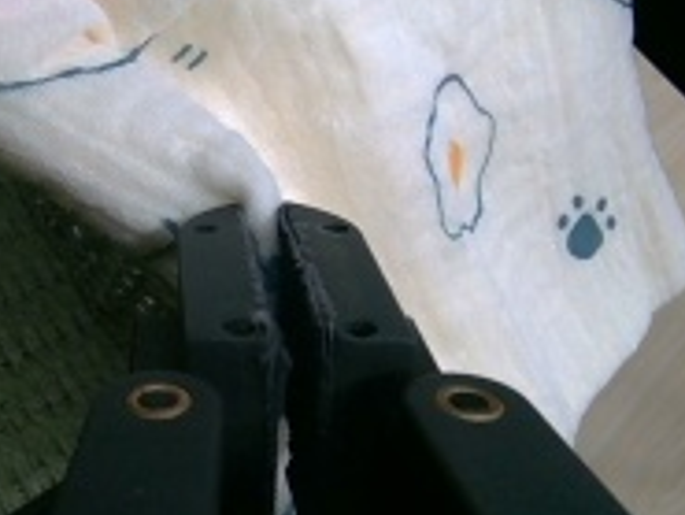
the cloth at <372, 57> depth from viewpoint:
5.3 inches.
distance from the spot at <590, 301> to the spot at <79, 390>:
8.1 inches.
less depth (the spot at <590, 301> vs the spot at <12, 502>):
The spot at <590, 301>.
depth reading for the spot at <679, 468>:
18.2 inches.
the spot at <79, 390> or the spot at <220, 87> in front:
The spot at <220, 87>.
